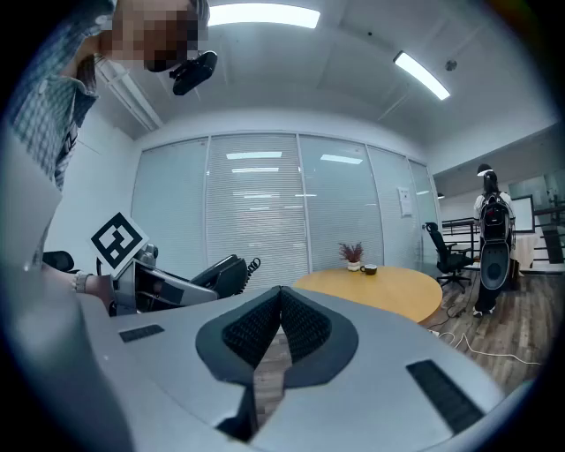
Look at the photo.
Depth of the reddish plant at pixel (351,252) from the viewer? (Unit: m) Close to 1.081 m.
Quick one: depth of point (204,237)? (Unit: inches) It's 48.4 in away.
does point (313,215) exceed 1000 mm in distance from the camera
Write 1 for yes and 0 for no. 1
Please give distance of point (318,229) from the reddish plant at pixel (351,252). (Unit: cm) Approximately 43.8 cm.
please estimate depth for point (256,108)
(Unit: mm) About 1451 mm from the camera.
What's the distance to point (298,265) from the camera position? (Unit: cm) Roughly 134.7 cm.
